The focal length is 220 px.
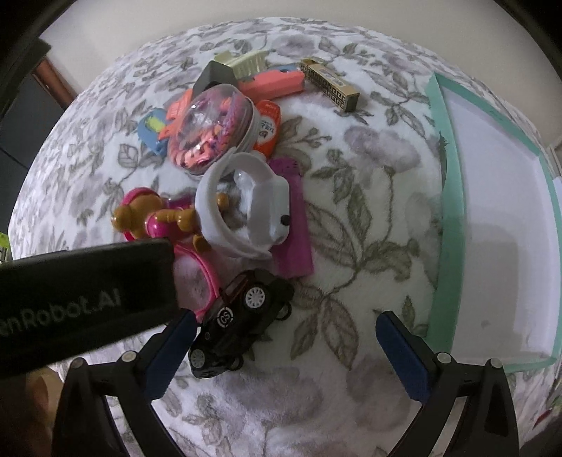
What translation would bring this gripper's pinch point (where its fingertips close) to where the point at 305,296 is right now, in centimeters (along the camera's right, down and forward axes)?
(1.1, -0.8, -0.5)

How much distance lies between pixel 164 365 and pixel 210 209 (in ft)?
0.240

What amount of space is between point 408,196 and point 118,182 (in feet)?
0.839

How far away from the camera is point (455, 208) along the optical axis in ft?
0.356

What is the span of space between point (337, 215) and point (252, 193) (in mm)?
56

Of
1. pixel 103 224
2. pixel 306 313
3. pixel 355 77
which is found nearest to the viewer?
pixel 306 313

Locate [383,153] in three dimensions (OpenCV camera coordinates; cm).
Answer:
(7.7, -7.4, 14.5)

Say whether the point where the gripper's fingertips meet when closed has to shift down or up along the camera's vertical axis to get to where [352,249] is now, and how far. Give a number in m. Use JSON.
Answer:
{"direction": "up", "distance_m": 0.036}

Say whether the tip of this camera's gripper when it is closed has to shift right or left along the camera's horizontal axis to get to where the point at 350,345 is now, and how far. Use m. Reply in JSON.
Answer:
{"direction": "right", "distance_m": 0.038}

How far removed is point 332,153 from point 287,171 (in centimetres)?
4.2

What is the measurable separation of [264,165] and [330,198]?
0.164ft

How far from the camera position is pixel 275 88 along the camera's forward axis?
154mm

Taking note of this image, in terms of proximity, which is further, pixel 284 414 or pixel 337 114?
pixel 337 114

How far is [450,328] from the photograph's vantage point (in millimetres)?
86

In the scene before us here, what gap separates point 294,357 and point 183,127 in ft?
0.559

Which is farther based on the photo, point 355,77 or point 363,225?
point 355,77

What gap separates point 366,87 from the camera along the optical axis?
167 millimetres

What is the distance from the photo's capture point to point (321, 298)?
12.3cm

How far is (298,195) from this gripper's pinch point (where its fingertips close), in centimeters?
6.9

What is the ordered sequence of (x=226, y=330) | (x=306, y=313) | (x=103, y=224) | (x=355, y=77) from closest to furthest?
(x=226, y=330)
(x=306, y=313)
(x=103, y=224)
(x=355, y=77)

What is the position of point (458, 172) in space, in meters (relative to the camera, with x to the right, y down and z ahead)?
(0.118, -0.051, 0.105)

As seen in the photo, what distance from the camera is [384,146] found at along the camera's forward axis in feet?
0.482

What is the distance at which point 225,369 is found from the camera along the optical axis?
10.7 cm

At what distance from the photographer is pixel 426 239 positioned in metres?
0.127

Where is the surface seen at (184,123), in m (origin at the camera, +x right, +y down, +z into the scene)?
(-0.073, -0.090, 0.126)

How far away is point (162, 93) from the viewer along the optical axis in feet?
0.633

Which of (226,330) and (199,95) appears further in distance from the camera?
(199,95)
